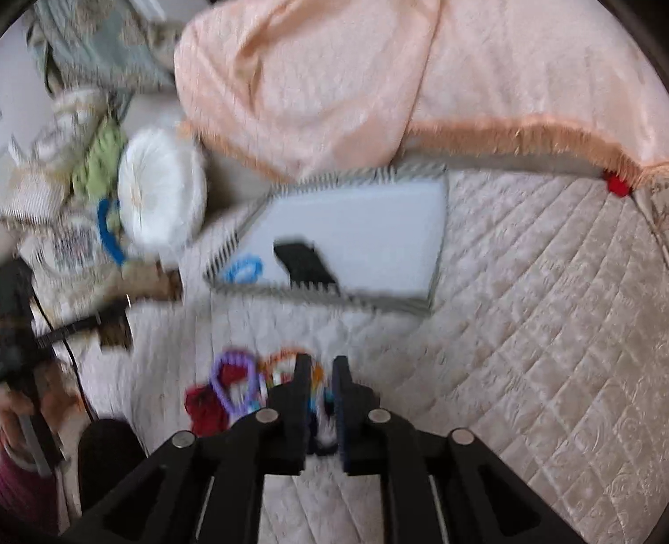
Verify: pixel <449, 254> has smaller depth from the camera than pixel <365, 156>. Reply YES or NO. YES
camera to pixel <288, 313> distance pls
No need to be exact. 314 mm
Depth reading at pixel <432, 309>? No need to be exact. 246 mm
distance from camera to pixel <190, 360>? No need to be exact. 316 mm
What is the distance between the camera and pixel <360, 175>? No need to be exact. 412 mm
